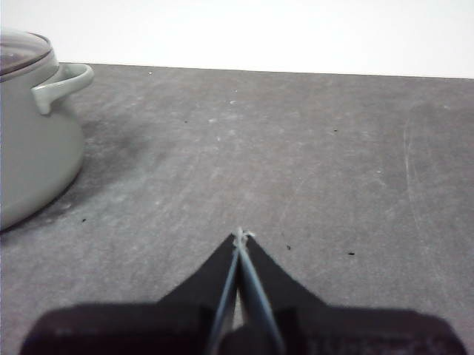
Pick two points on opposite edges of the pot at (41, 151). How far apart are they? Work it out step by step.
Actual size ≈ 17.2 cm
Edges: (46, 39), (46, 203)
Apparent size = 203 - 39 = 164 px
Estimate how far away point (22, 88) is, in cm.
27.1
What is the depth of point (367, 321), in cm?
5.5
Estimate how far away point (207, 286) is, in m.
0.087
